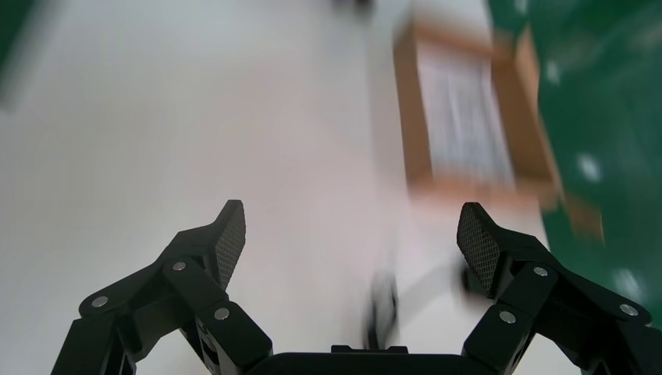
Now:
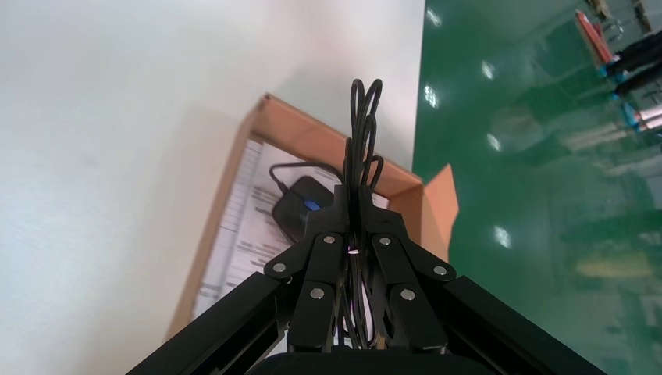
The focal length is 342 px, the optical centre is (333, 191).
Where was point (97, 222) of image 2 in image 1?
[346, 76]
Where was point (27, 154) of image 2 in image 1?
[306, 51]
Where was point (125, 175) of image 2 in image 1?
[348, 53]
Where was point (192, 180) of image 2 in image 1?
[378, 51]
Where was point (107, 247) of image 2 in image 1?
[356, 87]
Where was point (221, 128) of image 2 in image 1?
[380, 23]
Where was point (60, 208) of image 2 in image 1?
[329, 72]
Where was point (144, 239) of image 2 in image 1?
[370, 81]
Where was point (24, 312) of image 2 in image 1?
[338, 116]
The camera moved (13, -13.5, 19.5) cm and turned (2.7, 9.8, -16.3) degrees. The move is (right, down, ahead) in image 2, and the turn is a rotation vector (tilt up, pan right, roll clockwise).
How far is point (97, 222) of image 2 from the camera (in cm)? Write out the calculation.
In image 1: (346, 76)
Lens distortion: small
Without the rotation = (346, 76) rotated by (-2.7, -9.8, 16.3) degrees = (317, 93)
Disparity in x = 317 - 97 = 220 px
Pixels from centre = 317 - 333 = -16 px
Depth = (focal length * move right - pixels from centre * move ahead) / disparity = (342 * 13 - (-16) * 19.5) / 220 = (4446 - (-312)) / 220 = 4758 / 220 = 21.6 cm
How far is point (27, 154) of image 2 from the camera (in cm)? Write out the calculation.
In image 1: (306, 51)
Lens distortion: small
Without the rotation = (306, 51) rotated by (-2.7, -9.8, 16.3) degrees = (286, 57)
Disparity in x = 286 - 27 = 259 px
Pixels from centre = 286 - 333 = -47 px
Depth = (focal length * move right - pixels from centre * move ahead) / disparity = (342 * 13 - (-47) * 19.5) / 259 = (4446 - (-916.5)) / 259 = 5362.5 / 259 = 20.7 cm
